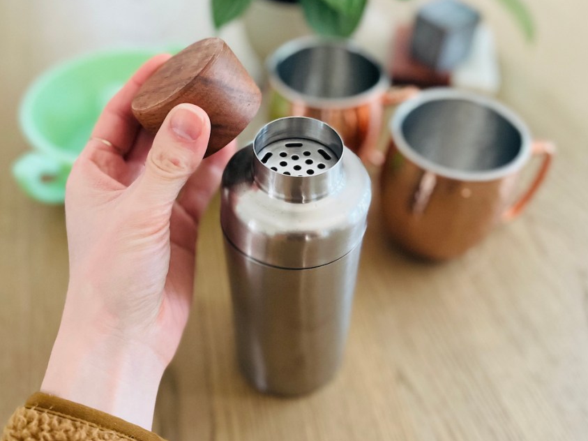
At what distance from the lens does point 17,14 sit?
0.97 m

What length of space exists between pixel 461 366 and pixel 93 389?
35 centimetres

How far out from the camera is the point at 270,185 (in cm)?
38

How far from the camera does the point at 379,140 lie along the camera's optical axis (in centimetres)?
77

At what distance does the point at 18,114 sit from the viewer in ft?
2.56

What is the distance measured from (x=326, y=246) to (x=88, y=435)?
214 mm

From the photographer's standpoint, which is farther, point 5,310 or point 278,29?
point 278,29

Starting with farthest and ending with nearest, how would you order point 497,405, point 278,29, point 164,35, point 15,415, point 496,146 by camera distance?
point 164,35, point 278,29, point 496,146, point 497,405, point 15,415

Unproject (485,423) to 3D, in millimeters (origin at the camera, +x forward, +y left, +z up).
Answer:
(520, -177, -188)

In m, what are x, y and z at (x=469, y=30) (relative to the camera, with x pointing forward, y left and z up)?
(0.81, -0.25, 0.28)

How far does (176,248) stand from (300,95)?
23 cm

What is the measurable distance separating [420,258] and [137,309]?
0.35 m

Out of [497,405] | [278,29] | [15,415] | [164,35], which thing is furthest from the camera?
[164,35]

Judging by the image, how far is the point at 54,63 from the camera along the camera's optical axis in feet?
2.86

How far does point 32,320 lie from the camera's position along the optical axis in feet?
1.87

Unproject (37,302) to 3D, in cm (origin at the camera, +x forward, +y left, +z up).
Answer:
(59, 27, -9)

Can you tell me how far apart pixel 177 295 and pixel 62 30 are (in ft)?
2.13

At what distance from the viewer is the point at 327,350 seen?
0.50 meters

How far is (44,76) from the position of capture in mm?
693

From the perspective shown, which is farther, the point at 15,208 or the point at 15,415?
the point at 15,208

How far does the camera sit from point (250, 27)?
785 millimetres

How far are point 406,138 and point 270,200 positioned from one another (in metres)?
0.30

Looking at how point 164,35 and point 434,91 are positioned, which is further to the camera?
point 164,35
